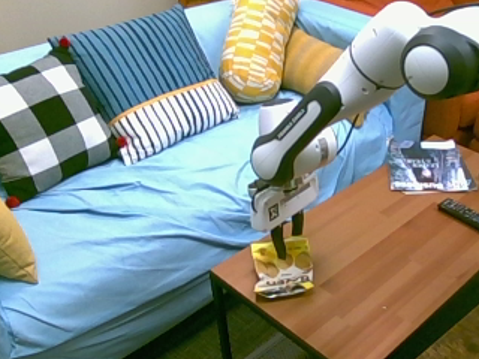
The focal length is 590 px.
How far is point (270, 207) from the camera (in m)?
1.21
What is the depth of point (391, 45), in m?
0.90
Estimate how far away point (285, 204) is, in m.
1.26
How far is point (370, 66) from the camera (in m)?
0.93
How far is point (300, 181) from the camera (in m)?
1.24
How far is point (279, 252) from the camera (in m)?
1.30
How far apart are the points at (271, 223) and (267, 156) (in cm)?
20.3
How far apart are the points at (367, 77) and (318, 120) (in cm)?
11.1
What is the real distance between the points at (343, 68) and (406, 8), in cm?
13.9
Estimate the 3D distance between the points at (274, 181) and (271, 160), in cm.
4.3
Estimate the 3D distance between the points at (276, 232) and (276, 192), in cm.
9.6
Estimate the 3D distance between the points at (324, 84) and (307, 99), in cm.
4.0
